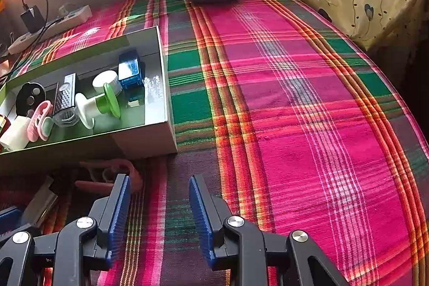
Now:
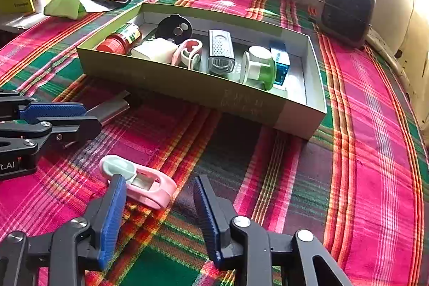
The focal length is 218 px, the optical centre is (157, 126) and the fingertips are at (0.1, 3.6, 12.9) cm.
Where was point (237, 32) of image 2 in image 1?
[86, 66]
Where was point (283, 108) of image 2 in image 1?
[115, 141]
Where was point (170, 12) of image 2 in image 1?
[23, 82]
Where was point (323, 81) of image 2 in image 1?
[193, 64]
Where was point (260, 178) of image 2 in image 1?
[123, 225]
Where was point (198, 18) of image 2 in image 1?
[53, 71]
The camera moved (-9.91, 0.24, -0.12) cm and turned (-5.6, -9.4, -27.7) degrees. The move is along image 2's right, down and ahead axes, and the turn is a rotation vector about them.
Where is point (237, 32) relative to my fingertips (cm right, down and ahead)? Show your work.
Match in image 1: (86, 66)
Lens distortion: too large to triangulate
Depth by eye ≈ 25.3 cm
Right of the camera ≈ 10.4 cm
Down from the camera ≈ -12.2 cm
From the fingertips = (right, down, depth) − fingertips = (10.4, -12.2, 25.3) − (0.1, 3.6, 12.9) = (10.3, -15.8, 12.4) cm
Would closing now pinch that exact spot? no
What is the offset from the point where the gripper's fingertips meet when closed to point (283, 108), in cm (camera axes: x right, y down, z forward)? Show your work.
Match in image 1: (115, 141)
Lens distortion: too large to triangulate
Depth by eye ≈ 14.7 cm
Right of the camera ≈ 9.7 cm
Down from the camera ≈ -1.4 cm
From the fingertips = (right, down, depth) − fingertips = (9.7, -1.4, 14.7) − (0.1, 3.6, 12.9) = (9.6, -5.0, 1.8) cm
Would closing now pinch that exact spot? no
